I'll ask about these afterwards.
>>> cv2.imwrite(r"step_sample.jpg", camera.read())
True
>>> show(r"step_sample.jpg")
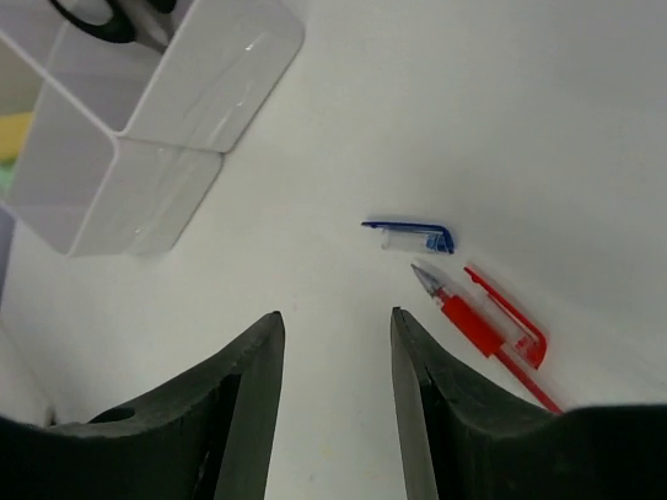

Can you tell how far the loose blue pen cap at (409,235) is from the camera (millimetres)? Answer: about 229 millimetres
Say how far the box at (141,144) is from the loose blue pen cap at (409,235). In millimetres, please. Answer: about 147 millimetres
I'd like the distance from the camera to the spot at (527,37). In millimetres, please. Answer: about 193 millimetres
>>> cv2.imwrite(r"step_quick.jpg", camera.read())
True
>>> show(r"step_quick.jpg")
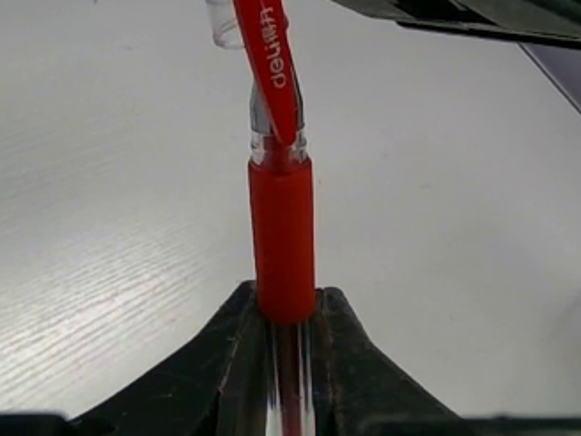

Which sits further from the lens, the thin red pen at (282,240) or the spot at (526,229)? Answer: the spot at (526,229)
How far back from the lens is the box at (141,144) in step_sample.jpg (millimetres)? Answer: about 258 millimetres
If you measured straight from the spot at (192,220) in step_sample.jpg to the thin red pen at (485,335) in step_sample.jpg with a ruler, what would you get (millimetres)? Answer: about 215 millimetres
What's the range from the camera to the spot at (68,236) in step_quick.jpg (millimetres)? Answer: about 430 millimetres
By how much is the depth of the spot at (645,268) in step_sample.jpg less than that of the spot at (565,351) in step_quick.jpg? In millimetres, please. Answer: 396 millimetres
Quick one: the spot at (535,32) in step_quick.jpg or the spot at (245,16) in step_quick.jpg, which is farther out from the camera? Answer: the spot at (535,32) in step_quick.jpg
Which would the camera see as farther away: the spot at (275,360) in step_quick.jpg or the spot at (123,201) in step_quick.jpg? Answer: the spot at (123,201) in step_quick.jpg
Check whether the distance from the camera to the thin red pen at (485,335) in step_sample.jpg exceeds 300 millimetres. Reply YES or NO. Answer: NO
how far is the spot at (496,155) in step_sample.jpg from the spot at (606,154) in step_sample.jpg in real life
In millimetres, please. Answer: about 42 millimetres
